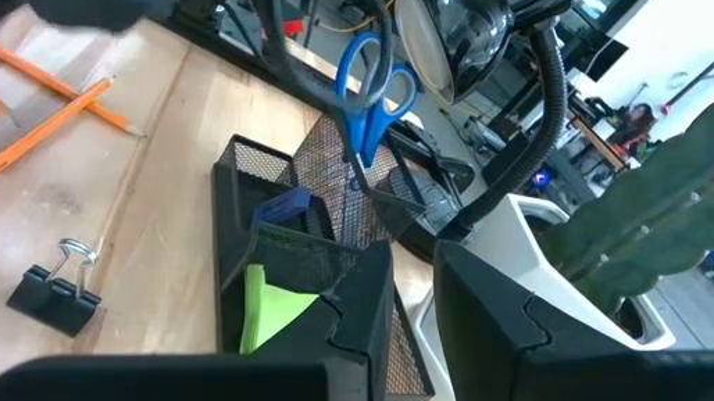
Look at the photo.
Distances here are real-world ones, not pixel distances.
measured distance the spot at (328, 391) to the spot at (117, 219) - 11 inches
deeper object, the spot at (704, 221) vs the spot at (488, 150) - The spot at (488, 150)
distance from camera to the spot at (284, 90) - 21 inches
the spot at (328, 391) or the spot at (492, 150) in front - The spot at (328, 391)
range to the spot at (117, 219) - 11 inches
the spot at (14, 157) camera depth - 10 inches
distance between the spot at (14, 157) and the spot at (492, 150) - 153 inches
